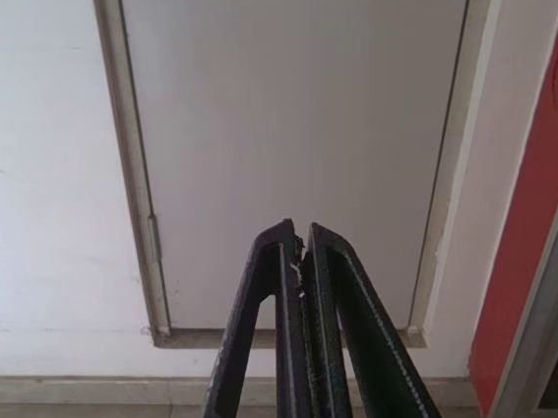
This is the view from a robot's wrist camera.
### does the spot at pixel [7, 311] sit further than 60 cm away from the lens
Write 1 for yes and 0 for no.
1

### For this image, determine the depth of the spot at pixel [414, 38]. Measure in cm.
98.1

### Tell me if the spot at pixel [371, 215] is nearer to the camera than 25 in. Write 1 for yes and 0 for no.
0

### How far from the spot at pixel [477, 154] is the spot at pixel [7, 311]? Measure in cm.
93.6

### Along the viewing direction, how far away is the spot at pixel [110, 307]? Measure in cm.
124.3

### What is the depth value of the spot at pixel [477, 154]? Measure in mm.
1049

